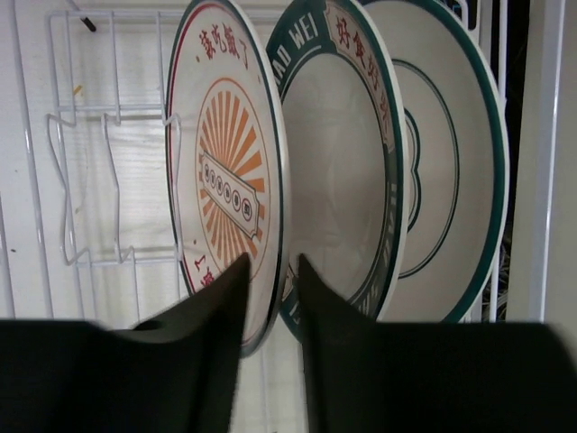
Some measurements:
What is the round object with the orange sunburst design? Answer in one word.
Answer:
Plate
Does the orange plate at column 225, row 162 or the green-rimmed plate at column 339, row 180 sit farther from the camera? Use a full sentence.
Answer:
From the camera's viewpoint, the farther of the orange plate at column 225, row 162 and the green-rimmed plate at column 339, row 180 is the orange plate.
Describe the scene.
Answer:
Three decorated plates stand on edge in a white wire rack. The leftmost has an orange sunburst and red Chinese characters, while the other two have dark green rims. Dark gripper fingers are visible at the bottom of the view.
